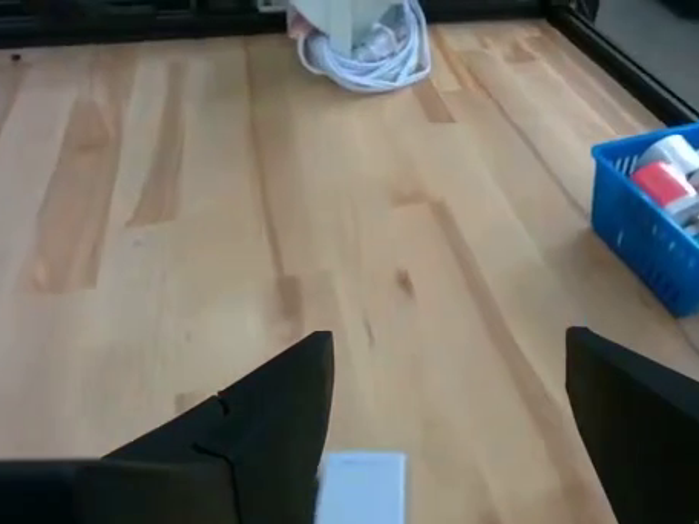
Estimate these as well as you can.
gripper advance to level with the blue bin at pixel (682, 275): 6.2 inches
the blue bin left-right relation to gripper: Right
